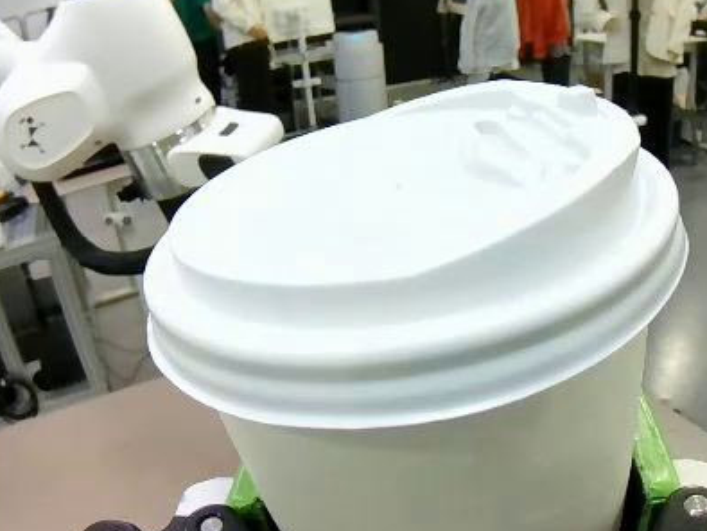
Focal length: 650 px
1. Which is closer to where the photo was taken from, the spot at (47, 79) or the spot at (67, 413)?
The spot at (47, 79) is nearer the lens.
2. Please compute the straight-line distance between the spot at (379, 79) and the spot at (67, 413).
I'd say 4203 mm.
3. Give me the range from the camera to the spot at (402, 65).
About 7019 mm from the camera.
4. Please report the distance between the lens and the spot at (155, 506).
Around 695 mm.
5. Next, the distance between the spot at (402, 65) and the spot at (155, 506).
I get 6837 mm.
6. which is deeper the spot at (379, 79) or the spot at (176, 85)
Looks like the spot at (379, 79).
